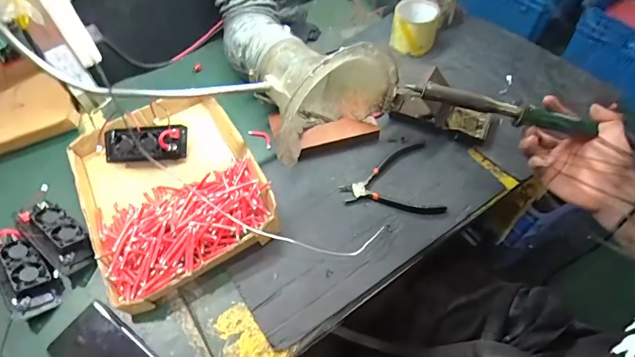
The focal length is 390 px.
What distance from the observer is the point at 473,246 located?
118.4 cm

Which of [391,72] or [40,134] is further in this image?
[40,134]

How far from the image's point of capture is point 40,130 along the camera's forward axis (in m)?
0.668

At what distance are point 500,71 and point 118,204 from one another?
2.229 feet

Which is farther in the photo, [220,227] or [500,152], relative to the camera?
[500,152]

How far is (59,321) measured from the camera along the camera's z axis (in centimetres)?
49.8

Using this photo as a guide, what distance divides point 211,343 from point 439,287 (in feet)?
1.045

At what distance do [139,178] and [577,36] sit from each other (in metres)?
1.606

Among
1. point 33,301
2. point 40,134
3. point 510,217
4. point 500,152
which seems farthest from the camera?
point 510,217

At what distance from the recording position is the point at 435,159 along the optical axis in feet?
2.003

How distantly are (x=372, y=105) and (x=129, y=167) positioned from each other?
1.330 ft

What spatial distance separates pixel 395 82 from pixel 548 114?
21.3 centimetres

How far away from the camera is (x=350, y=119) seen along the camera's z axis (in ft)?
2.114

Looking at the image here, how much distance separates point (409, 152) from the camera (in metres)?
0.618

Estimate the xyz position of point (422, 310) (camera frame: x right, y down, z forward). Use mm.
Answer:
(150, 187, 551)

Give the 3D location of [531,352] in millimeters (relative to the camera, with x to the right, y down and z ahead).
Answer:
(266, 216, 480)

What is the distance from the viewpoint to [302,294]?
50.4 cm

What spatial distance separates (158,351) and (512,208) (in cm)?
75.5

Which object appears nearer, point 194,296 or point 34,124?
point 194,296

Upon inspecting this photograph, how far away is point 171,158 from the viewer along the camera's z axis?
62.0 cm

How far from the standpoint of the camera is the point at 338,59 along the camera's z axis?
481mm

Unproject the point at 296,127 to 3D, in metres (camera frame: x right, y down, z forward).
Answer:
(-0.034, -0.082, 0.614)

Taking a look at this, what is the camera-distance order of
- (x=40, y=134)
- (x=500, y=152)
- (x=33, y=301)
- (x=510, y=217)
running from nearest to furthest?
(x=33, y=301), (x=500, y=152), (x=40, y=134), (x=510, y=217)
